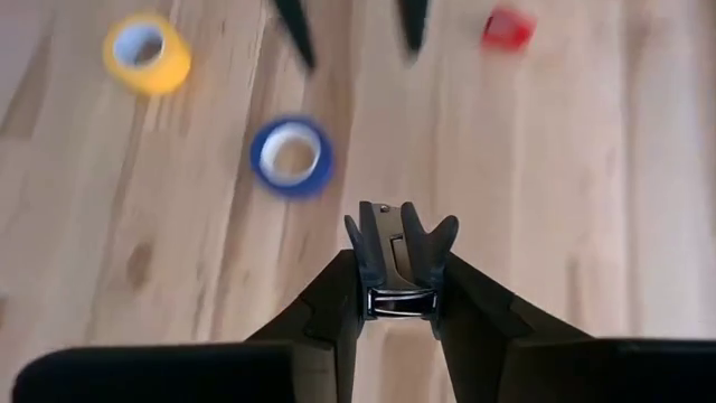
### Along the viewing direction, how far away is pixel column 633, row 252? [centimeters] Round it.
About 28 centimeters.

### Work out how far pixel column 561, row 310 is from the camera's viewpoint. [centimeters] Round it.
Looks like 27 centimeters.

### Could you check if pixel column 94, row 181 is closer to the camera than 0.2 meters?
No.

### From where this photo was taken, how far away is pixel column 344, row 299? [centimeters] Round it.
Its depth is about 7 centimeters.

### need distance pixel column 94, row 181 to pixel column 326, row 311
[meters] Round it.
Somewhere around 0.32 meters.

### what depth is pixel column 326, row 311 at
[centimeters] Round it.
I'd estimate 7 centimeters.

